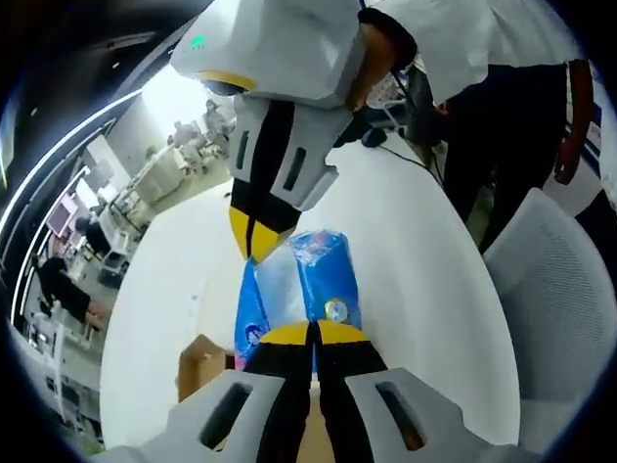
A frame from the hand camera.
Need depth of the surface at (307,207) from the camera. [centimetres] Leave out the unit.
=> 12.4
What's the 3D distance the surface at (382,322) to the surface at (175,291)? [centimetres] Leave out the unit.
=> 50.6
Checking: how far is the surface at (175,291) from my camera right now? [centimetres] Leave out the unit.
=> 45.8
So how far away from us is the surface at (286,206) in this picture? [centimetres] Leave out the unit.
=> 12.6
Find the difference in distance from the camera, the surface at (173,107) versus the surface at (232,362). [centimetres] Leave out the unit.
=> 319.3
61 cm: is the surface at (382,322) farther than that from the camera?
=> no
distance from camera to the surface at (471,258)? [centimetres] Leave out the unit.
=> 26.7
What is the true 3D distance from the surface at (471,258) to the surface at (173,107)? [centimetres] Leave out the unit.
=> 552.6
